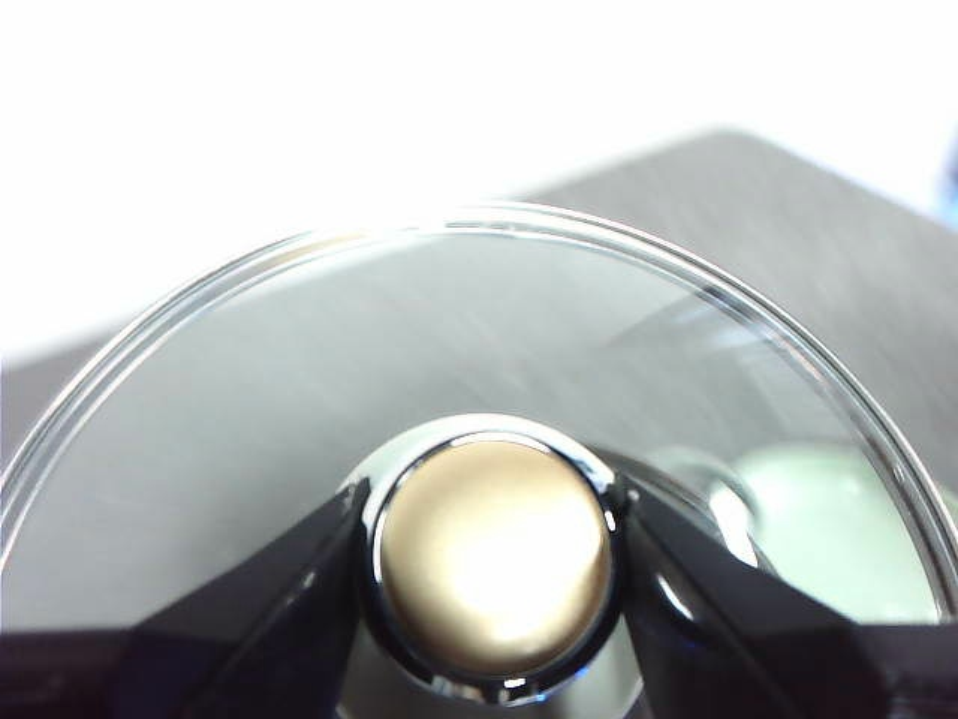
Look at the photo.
(1) Does the round knob surpass 7cm in width? Return JSON.
Solution: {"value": false}
